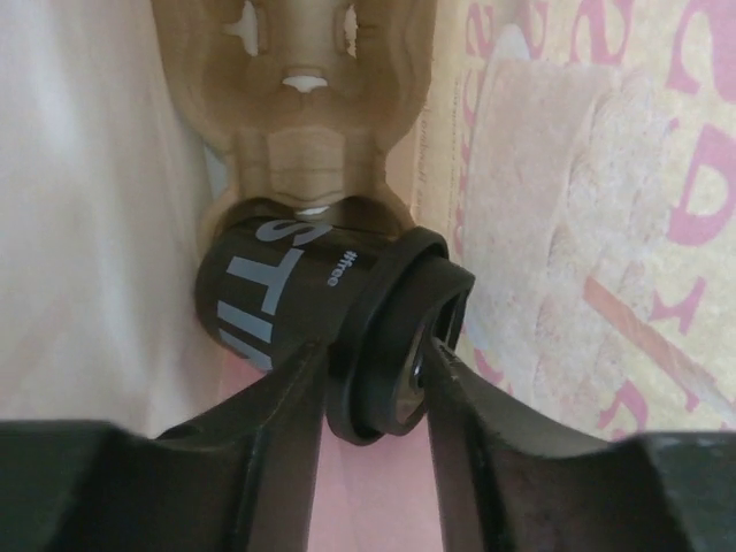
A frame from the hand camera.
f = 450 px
> Find the real distance, not the image one, between point [484, 421] and point [23, 500]. Reply in plain English.
Looks like 6.2 centimetres.
> Find the real distance, not the image one, between point [232, 407] and point [304, 426]. Reply in plain English.
Looks like 1.4 centimetres.
> Find the real distance, not the image one, between point [255, 314] and point [288, 406]. Reply in plain English.
Looks like 10.1 centimetres.
